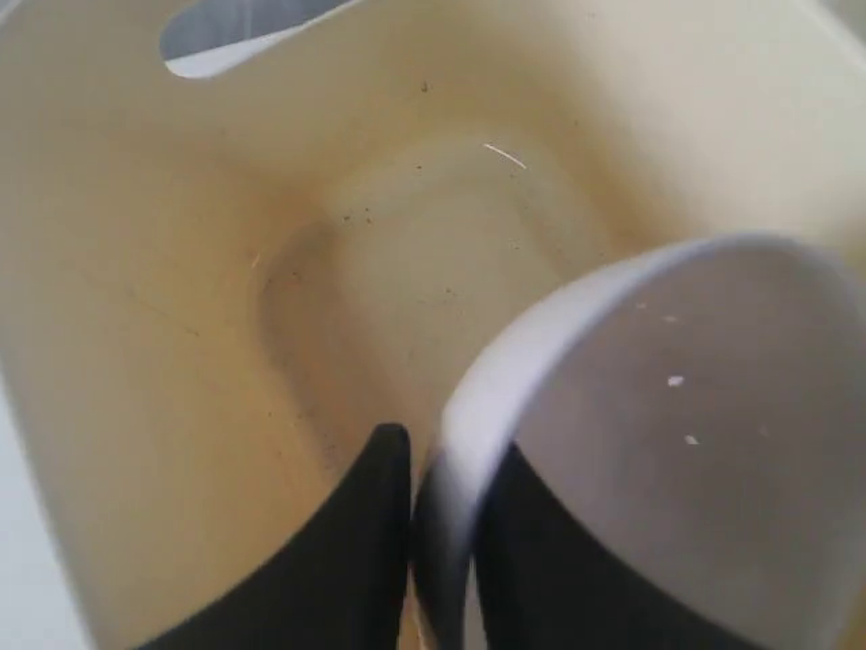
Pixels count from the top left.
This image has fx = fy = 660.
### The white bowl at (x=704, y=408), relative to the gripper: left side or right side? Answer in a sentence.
The side of the gripper that the white bowl at (x=704, y=408) is on is the right.

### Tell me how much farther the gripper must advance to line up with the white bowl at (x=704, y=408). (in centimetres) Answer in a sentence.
Along the tool axis, the white bowl at (x=704, y=408) sits beyond the tool tip by 4.2 centimetres.

